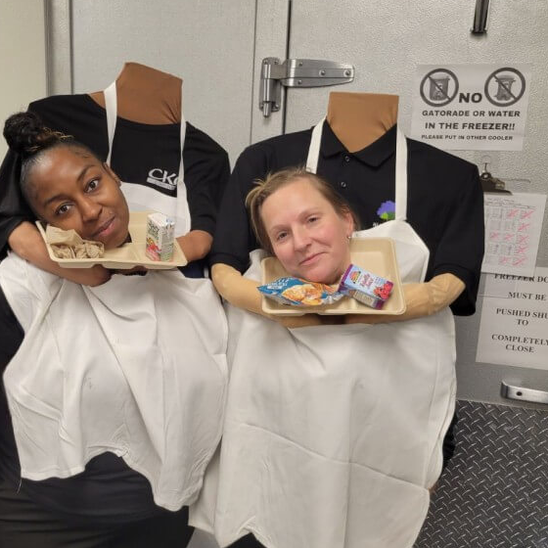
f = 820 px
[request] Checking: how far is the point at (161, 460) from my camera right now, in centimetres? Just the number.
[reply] 154.8
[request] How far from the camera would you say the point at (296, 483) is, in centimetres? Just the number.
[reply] 155.1
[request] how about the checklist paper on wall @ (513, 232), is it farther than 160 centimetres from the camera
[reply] Yes
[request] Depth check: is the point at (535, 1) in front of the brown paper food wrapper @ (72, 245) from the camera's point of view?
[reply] No
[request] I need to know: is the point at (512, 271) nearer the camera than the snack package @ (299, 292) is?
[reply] No
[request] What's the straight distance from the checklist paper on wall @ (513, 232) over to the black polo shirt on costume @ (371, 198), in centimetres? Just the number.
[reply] 70.2
